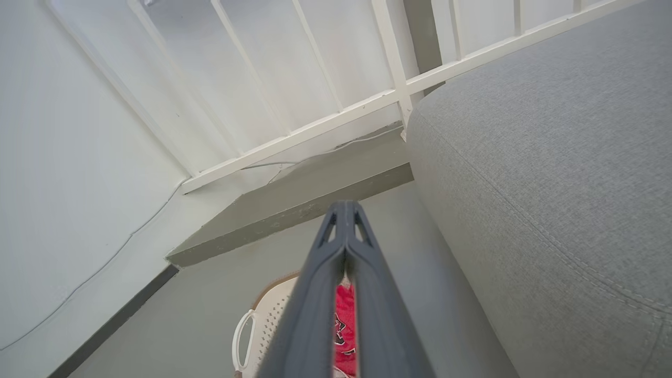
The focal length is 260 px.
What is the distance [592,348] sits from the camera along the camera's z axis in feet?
0.567

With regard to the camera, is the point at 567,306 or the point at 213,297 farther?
the point at 213,297

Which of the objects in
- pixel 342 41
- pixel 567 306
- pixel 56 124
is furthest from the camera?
pixel 342 41

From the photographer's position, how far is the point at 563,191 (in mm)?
219

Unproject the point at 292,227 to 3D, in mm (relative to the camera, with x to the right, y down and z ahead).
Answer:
(-155, 136, 905)

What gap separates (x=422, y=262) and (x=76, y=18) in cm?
116.4

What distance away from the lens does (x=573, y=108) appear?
0.270 m

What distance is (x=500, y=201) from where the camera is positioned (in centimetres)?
26.6

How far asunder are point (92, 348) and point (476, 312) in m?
1.186

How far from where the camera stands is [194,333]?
2.323 ft

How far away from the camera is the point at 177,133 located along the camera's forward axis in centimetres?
91.3

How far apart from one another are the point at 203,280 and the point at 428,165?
32.97 inches

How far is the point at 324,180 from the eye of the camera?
3.037 ft

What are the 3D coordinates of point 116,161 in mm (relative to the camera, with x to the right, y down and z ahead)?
(-708, -89, 800)

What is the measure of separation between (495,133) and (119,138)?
1.021 m

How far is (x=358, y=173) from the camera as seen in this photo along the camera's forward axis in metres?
0.866

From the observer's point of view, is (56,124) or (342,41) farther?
(342,41)

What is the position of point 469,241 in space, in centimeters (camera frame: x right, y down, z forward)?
(17.0, 6.7, 32.4)

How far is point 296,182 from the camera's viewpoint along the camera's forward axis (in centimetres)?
99.9

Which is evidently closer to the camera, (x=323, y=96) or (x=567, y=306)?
(x=567, y=306)

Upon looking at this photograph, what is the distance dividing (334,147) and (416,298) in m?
0.746

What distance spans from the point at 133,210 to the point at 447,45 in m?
1.252

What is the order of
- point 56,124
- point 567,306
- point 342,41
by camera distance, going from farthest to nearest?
1. point 342,41
2. point 56,124
3. point 567,306
